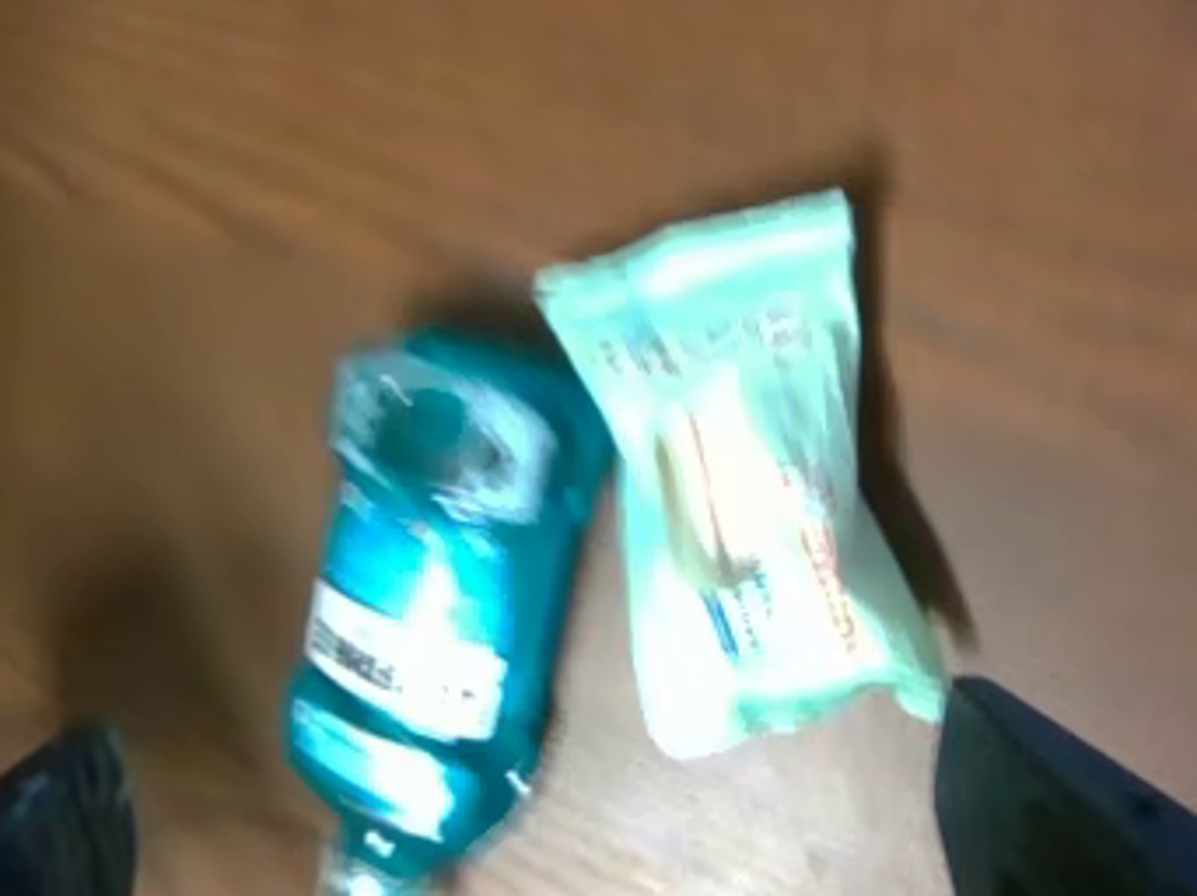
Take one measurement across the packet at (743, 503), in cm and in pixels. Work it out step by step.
Physical size ≈ 12.7 cm
Edges: (687, 224), (789, 724)
Size in pixels = √((789 - 687)² + (724 - 224)²) = 510 px
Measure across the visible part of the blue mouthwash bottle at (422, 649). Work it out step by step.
Physical size ≈ 7.0 cm
Edges: (310, 633), (549, 668)
Size in pixels = √((549 - 310)² + (668 - 633)²) = 242 px
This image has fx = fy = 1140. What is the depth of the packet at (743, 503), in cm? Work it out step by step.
Depth = focal length × physical size / size in pixels = 1140 × 12.7 / 510 = 28.4 cm
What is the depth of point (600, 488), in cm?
31.2
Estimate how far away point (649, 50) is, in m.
0.306
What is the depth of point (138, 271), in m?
0.390
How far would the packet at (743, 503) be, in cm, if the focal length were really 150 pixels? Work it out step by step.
Depth = focal length × physical size / size in pixels = 150 × 12.7 / 510 = 3.7 cm
